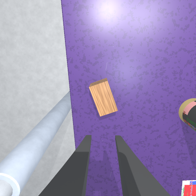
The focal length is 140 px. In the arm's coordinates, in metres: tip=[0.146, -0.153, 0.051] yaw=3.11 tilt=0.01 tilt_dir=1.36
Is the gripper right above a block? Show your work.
Block: at (103, 97)
Going straight down, the gripper lands at: (102, 94)
Error right in the picture ≈ 0.001 m
Error up in the picture ≈ -0.005 m
Picture right, in the arm's axes = (cos(yaw), sin(yaw)) = (cos(3.11), sin(3.11)) = (-1.000, 0.032)
Picture up, in the arm's axes = (-sin(yaw), cos(yaw)) = (-0.032, -1.000)
Move = error right × picture right + error up × picture up = 0.001 × (-1.000, 0.032) + (-0.005) × (-0.032, -1.000) = (-0.001, 0.005) m
Goal = tip + move = (0.146, -0.153) + (-0.001, 0.005) = (0.145, -0.148) m
Length of the move = √((-0.001)² + 0.005²) = 0.005 m
Lined up (within 0.02 m)? 0.005 < 0.02, so yes
